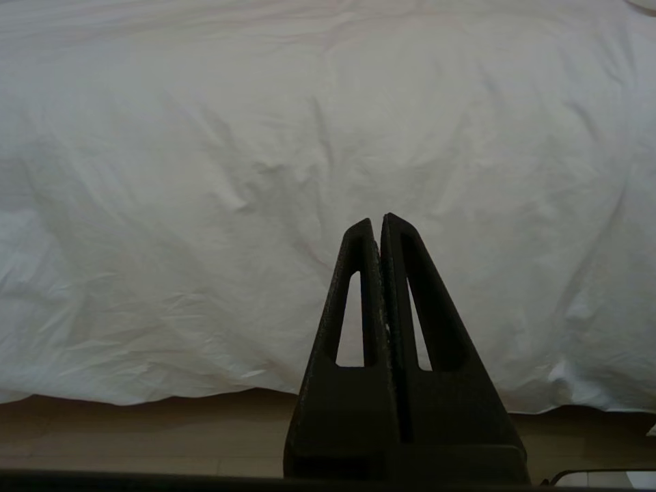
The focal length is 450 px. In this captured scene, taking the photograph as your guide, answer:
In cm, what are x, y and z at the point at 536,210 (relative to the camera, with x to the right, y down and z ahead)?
(21.6, -3.7, 45.3)

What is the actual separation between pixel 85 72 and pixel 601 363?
688mm

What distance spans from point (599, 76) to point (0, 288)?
2.261ft

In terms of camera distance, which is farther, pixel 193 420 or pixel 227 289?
pixel 193 420

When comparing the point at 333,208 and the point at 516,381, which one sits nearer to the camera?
the point at 333,208

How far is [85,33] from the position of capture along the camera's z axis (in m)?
0.606

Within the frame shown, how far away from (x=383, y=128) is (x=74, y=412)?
77.5 cm

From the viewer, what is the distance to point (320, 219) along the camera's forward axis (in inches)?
18.71

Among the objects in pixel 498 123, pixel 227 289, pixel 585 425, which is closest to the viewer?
pixel 498 123

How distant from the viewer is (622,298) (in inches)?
18.89

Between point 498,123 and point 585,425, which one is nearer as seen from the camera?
point 498,123

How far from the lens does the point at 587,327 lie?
505mm

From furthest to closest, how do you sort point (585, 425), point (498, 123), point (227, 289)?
point (585, 425), point (227, 289), point (498, 123)

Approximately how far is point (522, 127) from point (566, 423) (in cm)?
56.9

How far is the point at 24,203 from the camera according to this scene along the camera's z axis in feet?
1.617

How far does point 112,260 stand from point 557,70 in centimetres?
51.9

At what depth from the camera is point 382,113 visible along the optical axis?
46.6cm

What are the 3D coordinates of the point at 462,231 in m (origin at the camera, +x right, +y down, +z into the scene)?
(0.142, -0.015, 0.464)

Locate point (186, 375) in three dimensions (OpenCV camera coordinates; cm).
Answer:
(-18.1, 16.7, 57.6)

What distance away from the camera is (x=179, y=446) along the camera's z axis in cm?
76.8

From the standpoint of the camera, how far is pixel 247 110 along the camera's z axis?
1.549 feet

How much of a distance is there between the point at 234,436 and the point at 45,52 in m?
0.635

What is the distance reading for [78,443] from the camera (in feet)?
2.569
